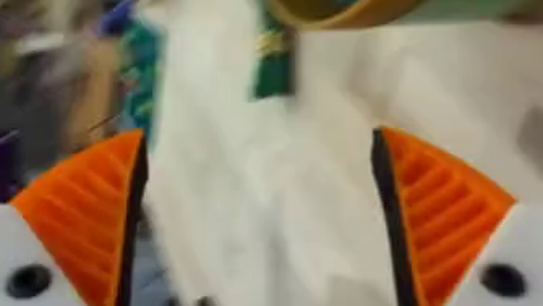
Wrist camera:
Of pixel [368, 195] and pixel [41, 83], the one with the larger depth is pixel [41, 83].
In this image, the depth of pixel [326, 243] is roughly 406 millimetres.
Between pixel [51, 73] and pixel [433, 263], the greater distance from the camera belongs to pixel [51, 73].
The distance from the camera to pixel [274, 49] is 435 millimetres.
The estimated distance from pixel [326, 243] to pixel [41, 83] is 2434 millimetres.
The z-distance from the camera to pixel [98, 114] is 1627 millimetres.
